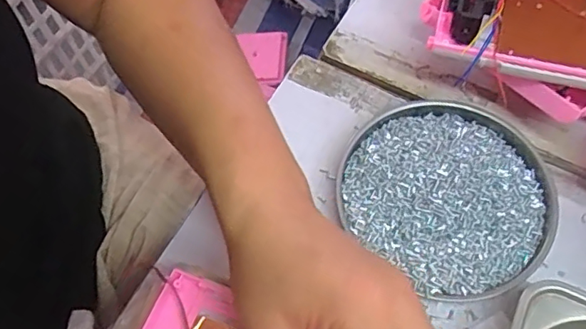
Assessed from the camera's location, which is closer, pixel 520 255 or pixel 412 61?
pixel 520 255

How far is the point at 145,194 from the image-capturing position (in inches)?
17.59

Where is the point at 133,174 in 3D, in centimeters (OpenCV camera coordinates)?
(-13.1, 0.8, 45.7)

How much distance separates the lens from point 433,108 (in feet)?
1.28

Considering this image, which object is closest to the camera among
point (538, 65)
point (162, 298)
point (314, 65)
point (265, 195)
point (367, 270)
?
point (367, 270)

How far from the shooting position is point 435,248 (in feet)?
1.12

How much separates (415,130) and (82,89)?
30.9 cm

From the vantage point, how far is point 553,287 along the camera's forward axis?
0.31 metres

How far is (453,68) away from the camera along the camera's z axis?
411 mm

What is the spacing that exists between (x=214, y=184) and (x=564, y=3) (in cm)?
26.5

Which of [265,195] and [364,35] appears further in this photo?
[364,35]

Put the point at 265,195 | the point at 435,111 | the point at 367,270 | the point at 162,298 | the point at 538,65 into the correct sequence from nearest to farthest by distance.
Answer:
1. the point at 367,270
2. the point at 265,195
3. the point at 162,298
4. the point at 538,65
5. the point at 435,111

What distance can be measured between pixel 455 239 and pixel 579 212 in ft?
0.31

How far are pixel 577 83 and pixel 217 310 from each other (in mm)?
254

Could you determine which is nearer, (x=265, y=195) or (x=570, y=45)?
(x=265, y=195)

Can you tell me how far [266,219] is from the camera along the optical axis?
0.26m

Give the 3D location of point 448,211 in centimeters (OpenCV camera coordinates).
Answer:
(9.8, 3.0, 35.2)

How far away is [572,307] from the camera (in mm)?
310

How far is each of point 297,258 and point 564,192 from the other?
8.90 inches

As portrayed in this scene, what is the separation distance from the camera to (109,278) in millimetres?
422

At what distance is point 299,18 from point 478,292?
1.05 m

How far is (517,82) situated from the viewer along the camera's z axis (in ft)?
1.18

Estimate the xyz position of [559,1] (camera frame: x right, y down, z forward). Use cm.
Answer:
(17.9, -11.0, 37.5)
